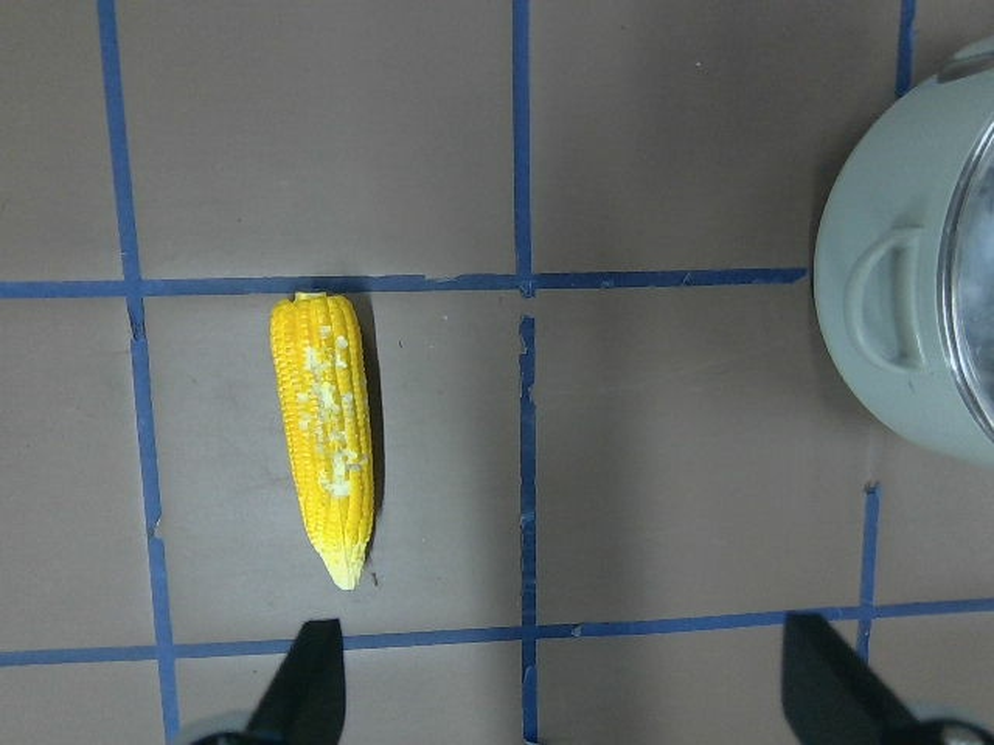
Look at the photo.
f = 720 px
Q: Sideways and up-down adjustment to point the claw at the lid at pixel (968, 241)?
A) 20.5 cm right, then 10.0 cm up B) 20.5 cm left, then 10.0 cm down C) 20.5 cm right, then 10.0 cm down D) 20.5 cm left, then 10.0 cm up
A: A
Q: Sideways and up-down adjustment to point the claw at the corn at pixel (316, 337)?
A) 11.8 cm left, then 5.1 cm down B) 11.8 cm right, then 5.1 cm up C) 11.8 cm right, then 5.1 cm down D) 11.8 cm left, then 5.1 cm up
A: D
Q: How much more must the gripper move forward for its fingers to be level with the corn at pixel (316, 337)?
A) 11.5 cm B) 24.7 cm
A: B
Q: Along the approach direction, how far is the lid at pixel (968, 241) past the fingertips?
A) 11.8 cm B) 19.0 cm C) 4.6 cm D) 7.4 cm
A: B
